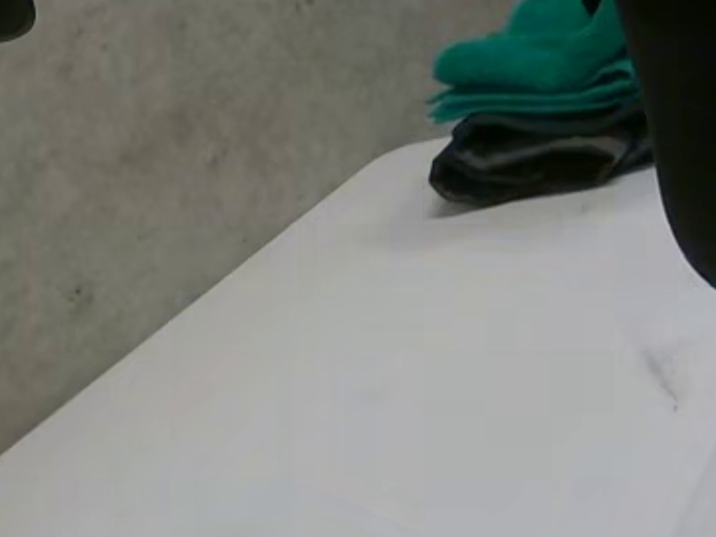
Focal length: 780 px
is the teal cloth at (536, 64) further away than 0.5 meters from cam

Yes.

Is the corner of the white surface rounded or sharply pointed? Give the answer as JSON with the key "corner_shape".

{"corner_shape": "rounded"}

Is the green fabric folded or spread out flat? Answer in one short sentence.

The green fabric is folded.

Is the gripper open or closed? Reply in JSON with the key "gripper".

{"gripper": "open"}

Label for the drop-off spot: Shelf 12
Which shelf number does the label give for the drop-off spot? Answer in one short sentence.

The label gives shelf 12.

